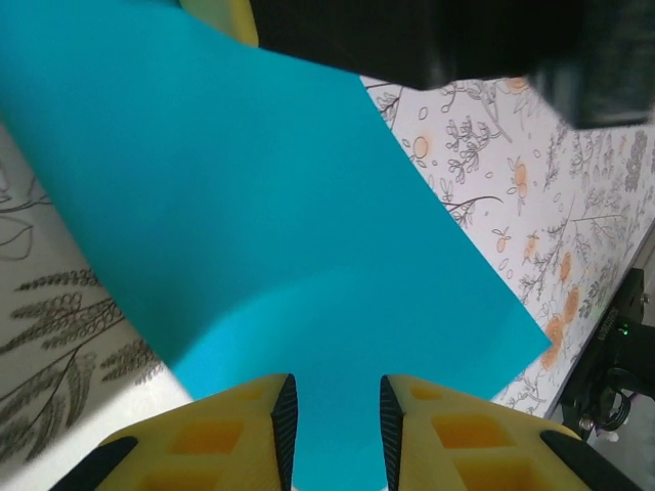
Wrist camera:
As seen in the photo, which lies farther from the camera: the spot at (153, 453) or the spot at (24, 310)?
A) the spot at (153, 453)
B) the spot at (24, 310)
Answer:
B) the spot at (24, 310)
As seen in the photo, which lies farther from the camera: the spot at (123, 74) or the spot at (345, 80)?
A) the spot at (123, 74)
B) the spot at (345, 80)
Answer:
B) the spot at (345, 80)
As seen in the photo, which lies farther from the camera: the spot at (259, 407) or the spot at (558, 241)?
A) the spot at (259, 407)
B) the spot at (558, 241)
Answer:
B) the spot at (558, 241)
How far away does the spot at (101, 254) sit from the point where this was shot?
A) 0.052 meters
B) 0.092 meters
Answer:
B) 0.092 meters
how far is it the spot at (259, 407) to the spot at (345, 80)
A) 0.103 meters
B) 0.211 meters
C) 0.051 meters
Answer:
A) 0.103 meters
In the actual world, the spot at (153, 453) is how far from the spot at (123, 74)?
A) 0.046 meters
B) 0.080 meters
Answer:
B) 0.080 meters
